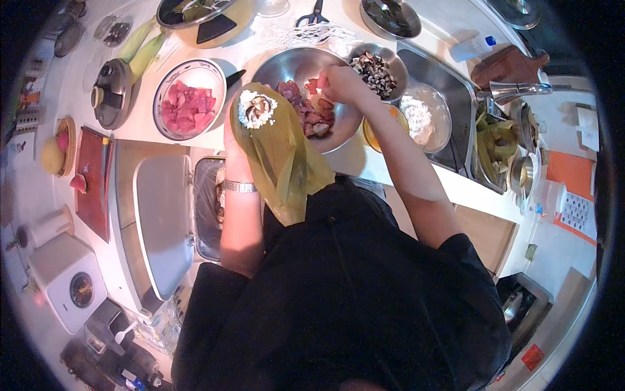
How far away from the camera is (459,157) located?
57.5cm

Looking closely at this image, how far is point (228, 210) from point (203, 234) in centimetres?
40.5

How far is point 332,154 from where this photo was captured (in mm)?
522

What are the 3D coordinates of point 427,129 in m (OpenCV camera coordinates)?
(0.523, -0.288, 0.706)

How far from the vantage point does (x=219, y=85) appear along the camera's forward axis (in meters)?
0.389

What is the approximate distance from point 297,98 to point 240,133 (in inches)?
9.40

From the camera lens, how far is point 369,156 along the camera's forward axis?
503 millimetres

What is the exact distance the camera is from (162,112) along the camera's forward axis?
0.359 metres

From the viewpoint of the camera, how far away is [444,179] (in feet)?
1.844

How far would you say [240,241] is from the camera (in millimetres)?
311

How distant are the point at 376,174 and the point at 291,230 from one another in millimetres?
309

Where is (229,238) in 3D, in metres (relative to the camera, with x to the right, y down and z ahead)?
(-0.128, 0.070, 0.314)

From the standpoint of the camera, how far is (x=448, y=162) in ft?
1.956

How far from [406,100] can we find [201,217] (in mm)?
916

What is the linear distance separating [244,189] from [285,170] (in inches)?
3.63

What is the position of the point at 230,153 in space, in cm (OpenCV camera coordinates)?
(-11.6, -6.6, 28.8)

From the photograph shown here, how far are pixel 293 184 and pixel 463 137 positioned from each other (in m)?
0.739

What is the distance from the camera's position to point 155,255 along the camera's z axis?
0.515m
